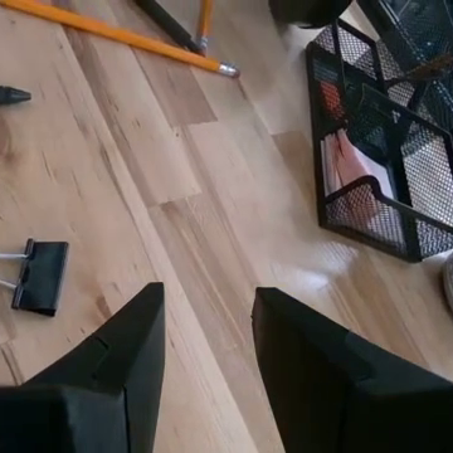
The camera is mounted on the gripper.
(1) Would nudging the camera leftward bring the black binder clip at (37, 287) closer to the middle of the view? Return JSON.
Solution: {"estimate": "yes"}
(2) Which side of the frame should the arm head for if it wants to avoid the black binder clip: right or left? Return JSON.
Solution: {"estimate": "right"}
